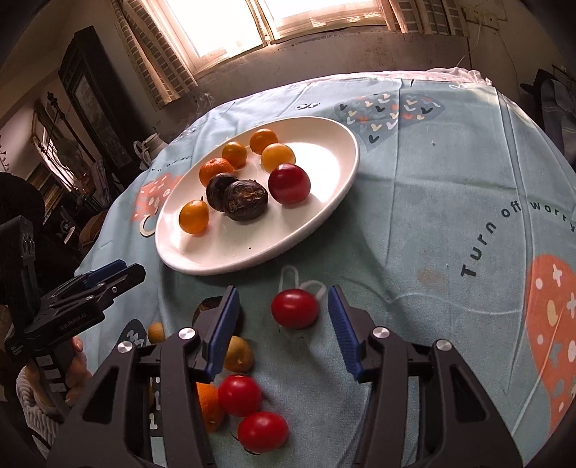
* **range to the orange fruit seen at (210, 405):** 0.11 metres
* **distance camera to the point at (218, 408):** 0.11 metres
* **Distance (the white oval plate seen at (324, 151), the loose red fruit seen at (295, 308)):** 0.19 metres
* **depth difference (the point at (363, 152) farther than the loose red fruit seen at (295, 308)):** 0.10 metres
* **camera range to the white oval plate seen at (324, 151):** 0.25 metres
* **distance from the orange fruit seen at (210, 405) to the point at (136, 261):** 0.25 metres
